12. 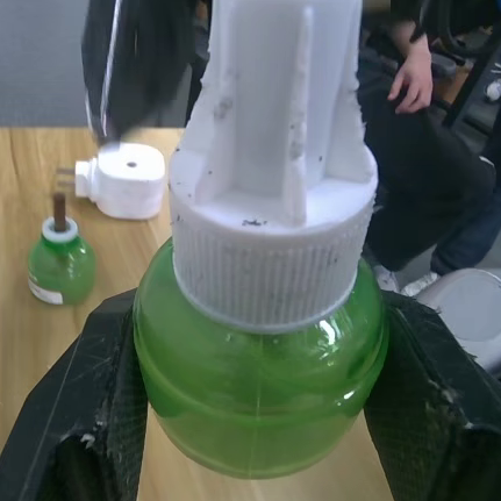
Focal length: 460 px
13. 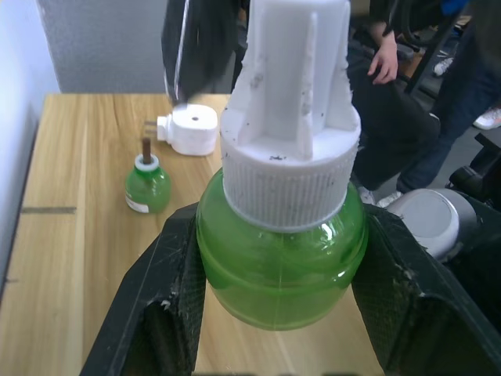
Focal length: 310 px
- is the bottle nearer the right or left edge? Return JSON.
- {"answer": "left"}
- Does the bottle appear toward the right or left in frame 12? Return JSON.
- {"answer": "left"}
